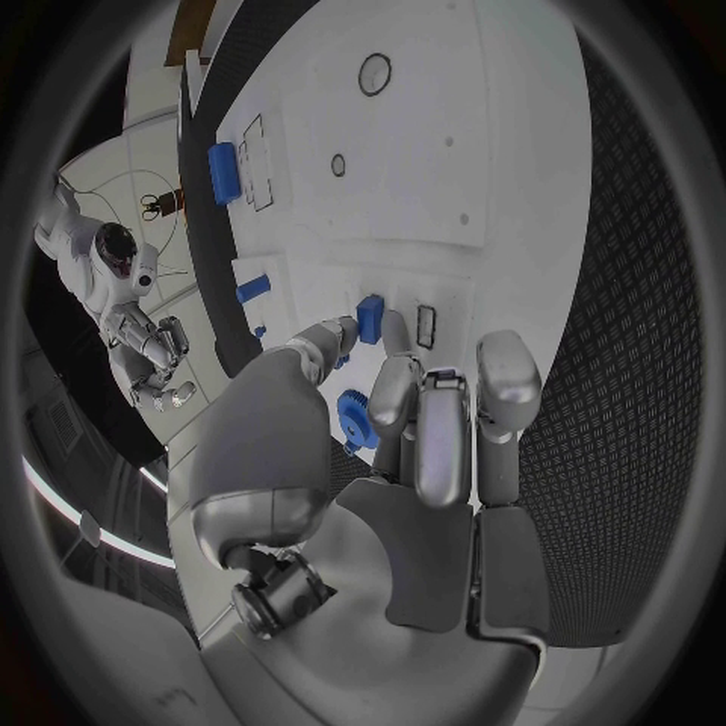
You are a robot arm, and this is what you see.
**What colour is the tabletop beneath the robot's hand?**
White.

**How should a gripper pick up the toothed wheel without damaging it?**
Grip it gently on opposite sides of its rim, without squeezing hard on the teeth.

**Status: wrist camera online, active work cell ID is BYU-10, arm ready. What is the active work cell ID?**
The active work cell ID is BYU-10.

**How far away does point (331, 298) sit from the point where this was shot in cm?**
16.0 centimetres

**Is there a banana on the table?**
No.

